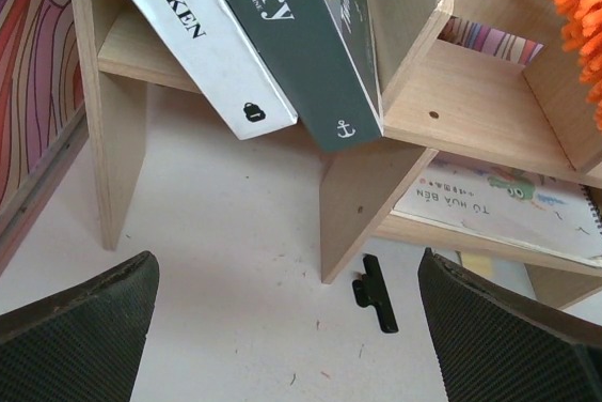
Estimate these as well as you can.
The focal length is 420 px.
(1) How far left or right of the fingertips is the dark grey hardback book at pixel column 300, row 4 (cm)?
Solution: 0.5 right
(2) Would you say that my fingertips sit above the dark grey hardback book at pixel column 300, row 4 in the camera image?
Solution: no
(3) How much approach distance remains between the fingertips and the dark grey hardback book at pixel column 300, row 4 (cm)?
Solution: 10.2
